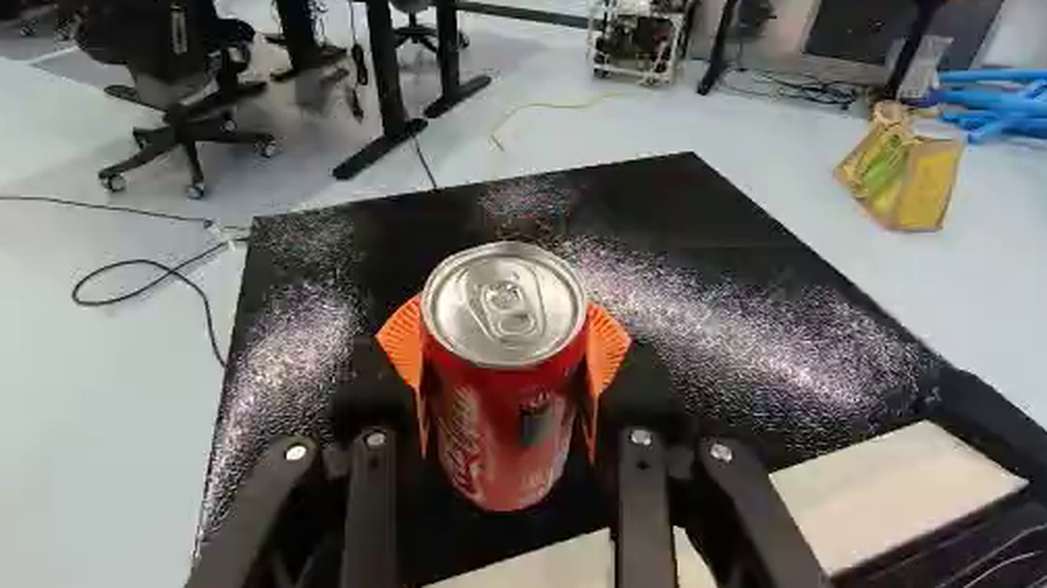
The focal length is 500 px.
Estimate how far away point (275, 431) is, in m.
0.294
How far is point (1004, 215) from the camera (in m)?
1.934
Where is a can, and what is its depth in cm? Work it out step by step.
Location: (501, 302)
Opposite edges: (439, 376), (572, 376)
Size in the image = 572 - 439 = 133 px
True size ≈ 4.2 cm
Distance from the camera = focal length · true size / size in the image = 500 · 4.2 / 133 = 15.8 cm
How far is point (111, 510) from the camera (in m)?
0.981
